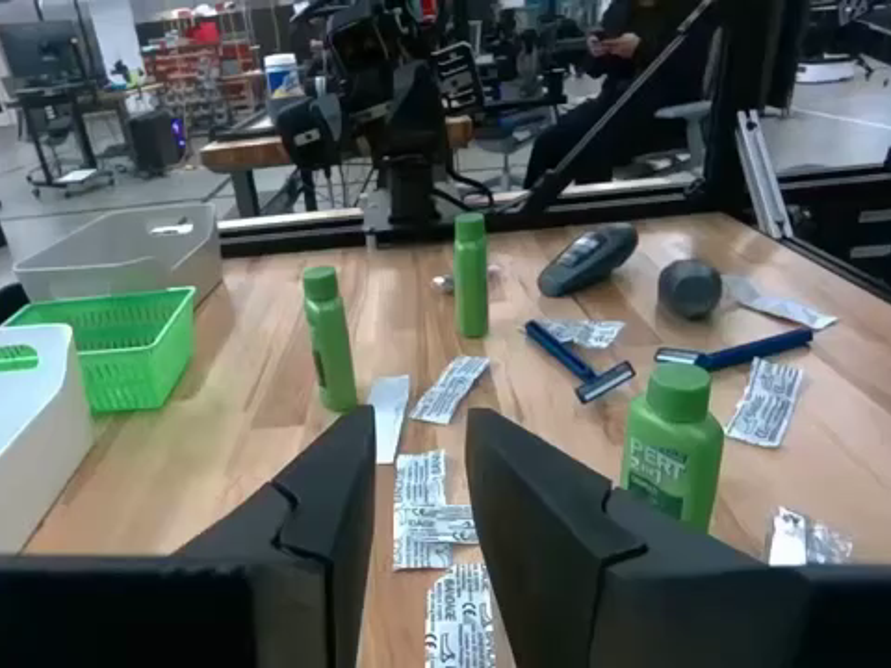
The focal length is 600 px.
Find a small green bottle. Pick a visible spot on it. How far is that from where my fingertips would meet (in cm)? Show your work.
Where the fingertips would meet: pixel (423, 444), depth ≈ 11.0 cm
Small green bottle: pixel (468, 221), depth ≈ 45.4 cm
Ahead = object depth - fingertip depth = 45.4 - 11.0 = 34.4 cm
Right of the fingertips ≈ 6.6 cm
Down from the fingertips ≈ -10.8 cm
Straight-line distance = √(ahead² + right² + down²) = √(34.4² + 6.6² + (-10.8)²) = 36.7 cm
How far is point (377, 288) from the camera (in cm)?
60.5
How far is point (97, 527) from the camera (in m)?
0.346
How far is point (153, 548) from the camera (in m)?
0.326
